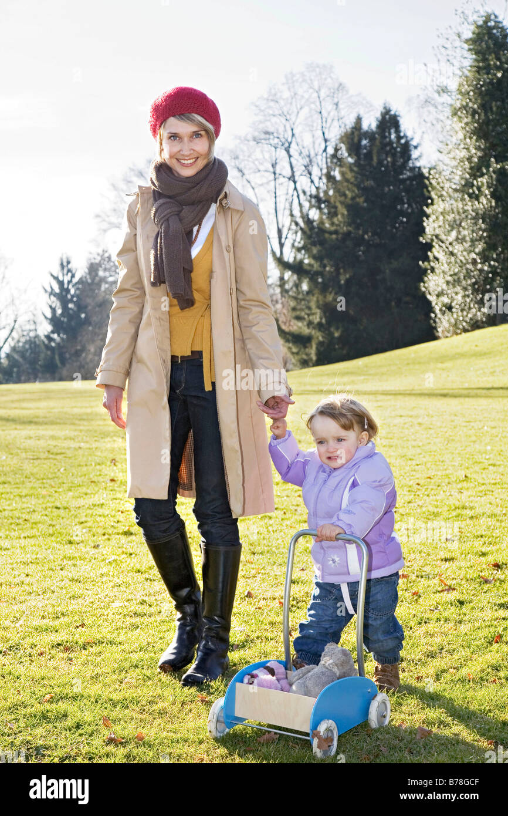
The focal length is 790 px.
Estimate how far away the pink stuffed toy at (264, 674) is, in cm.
291.6
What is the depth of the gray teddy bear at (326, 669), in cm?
292.2
